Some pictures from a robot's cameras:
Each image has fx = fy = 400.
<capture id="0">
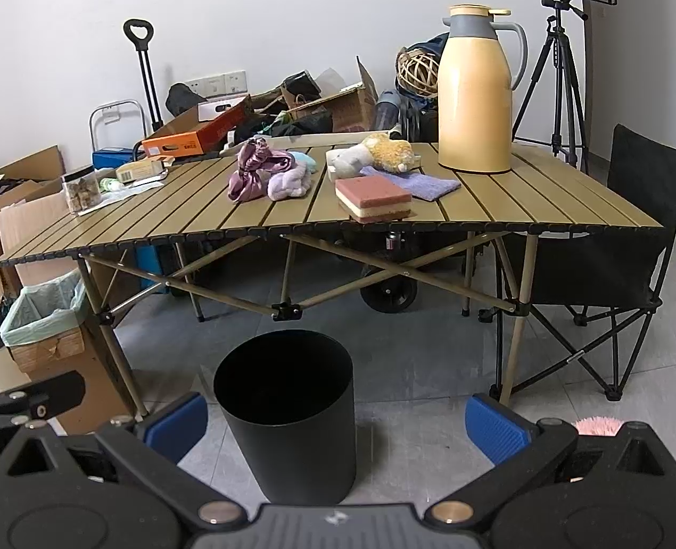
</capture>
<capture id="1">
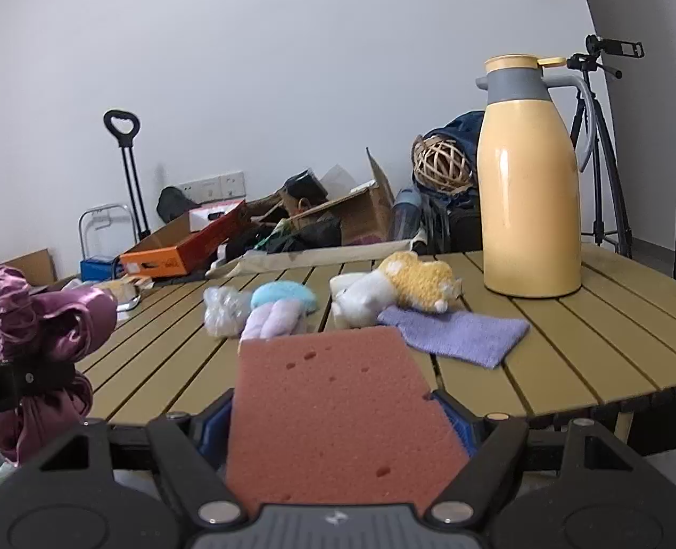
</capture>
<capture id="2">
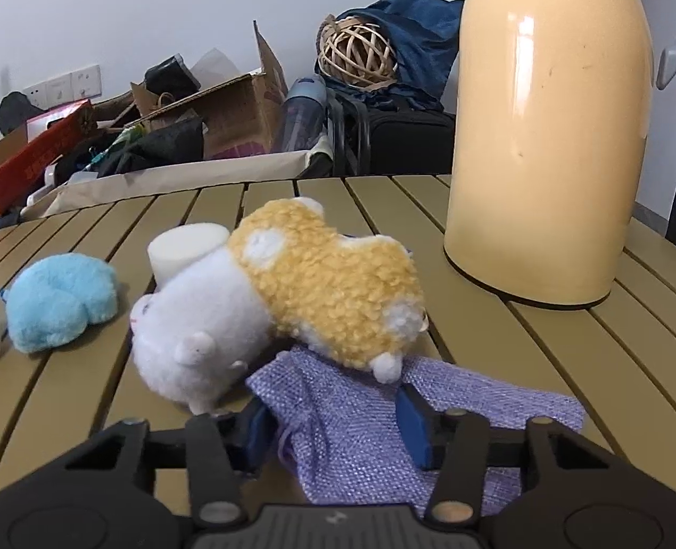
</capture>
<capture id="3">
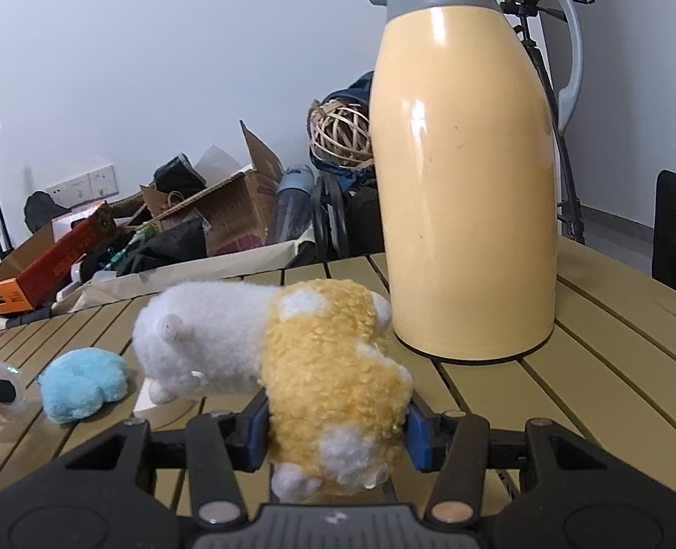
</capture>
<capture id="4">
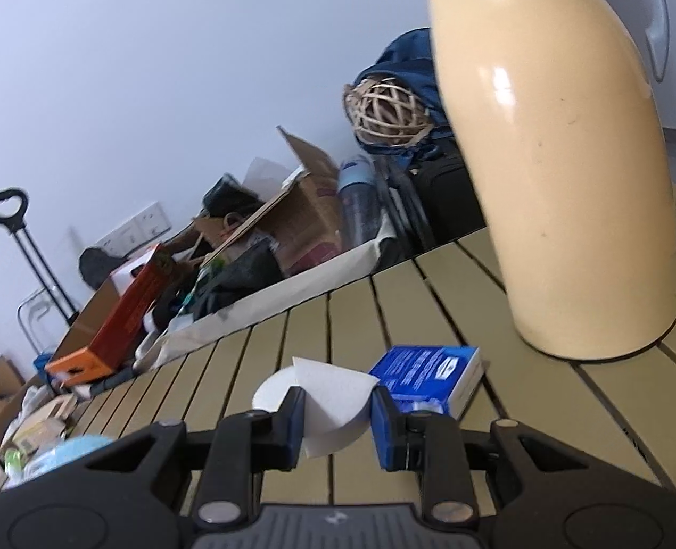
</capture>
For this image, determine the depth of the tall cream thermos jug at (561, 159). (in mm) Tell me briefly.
The depth is 174mm.
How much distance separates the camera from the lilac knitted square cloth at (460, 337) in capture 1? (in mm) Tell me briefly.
I'd say 369mm.
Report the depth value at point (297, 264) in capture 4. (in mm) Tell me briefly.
It's roughly 677mm from the lens.
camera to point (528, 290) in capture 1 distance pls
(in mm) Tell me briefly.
About 457mm from the camera.
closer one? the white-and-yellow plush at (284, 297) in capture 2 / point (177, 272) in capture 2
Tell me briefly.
The white-and-yellow plush at (284, 297) in capture 2 is in front.
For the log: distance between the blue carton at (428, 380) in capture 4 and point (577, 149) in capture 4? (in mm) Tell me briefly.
They're about 164mm apart.
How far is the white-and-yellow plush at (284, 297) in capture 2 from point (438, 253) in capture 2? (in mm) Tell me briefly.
I get 171mm.
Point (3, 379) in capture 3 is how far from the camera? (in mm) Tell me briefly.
Somewhere near 233mm.
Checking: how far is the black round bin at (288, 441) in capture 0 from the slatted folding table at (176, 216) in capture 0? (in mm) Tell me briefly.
They're about 385mm apart.
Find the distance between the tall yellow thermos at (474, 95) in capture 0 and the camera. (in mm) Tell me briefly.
Its depth is about 606mm.
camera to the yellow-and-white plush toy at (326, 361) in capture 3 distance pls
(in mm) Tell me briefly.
Depth: 120mm.
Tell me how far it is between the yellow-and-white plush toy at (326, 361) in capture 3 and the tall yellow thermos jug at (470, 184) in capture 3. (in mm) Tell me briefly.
roughly 165mm
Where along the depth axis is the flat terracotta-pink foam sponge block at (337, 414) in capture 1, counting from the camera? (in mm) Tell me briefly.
Its depth is about 110mm.
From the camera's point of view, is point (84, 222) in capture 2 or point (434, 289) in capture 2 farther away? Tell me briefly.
It would be point (84, 222) in capture 2.
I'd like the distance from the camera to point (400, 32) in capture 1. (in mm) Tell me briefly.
Maybe 1176mm.
